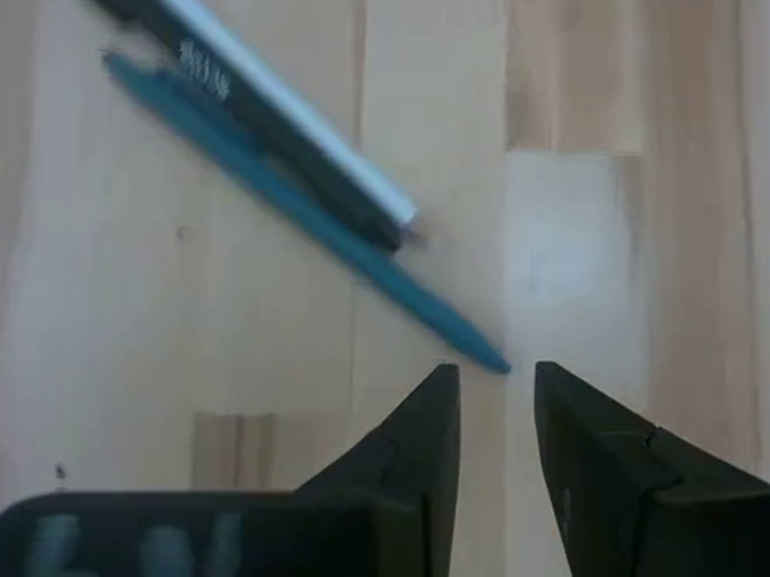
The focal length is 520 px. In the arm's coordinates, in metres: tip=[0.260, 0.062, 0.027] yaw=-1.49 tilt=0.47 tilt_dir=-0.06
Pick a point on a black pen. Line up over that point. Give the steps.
Black pen: pixel (355, 191)
Going straight down, the gripper lands at: (473, 370)
Offset right in the picture ≈ -0.034 m
Offset up in the picture ≈ 0.051 m
Picture right, in the arm's axes = (cos(yaw), sin(yaw)) = (cos(-1.49), sin(-1.49)) = (0.081, -0.997)
Picture up, in the arm's axes = (-sin(yaw), cos(yaw)) = (0.997, 0.081)
Move = offset right * picture right + offset up * picture up = -0.034 * (0.081, -0.997) + 0.051 * (0.997, 0.081) = (0.048, 0.038) m
Goal = tip + move = (0.260, 0.062) + (0.048, 0.038) = (0.308, 0.100) m
Distance to move = sqrt(0.048^2 + 0.038^2) = 0.061 m
Lined up already (within 0.02 m)? 0.061 >= 0.02, so no
